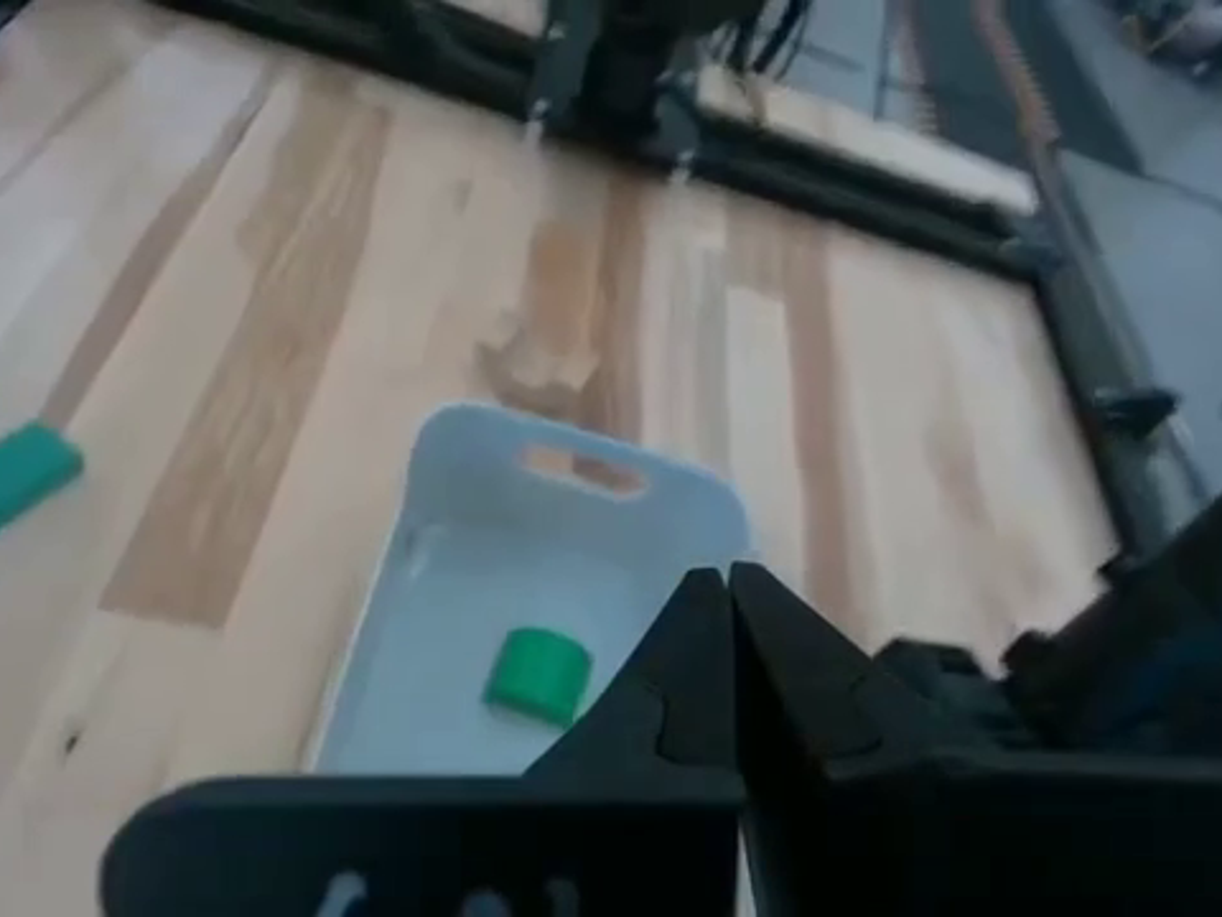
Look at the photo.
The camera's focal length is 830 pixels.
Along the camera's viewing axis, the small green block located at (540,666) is 13.1 inches out.
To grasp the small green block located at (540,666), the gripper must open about 1.5 inches.
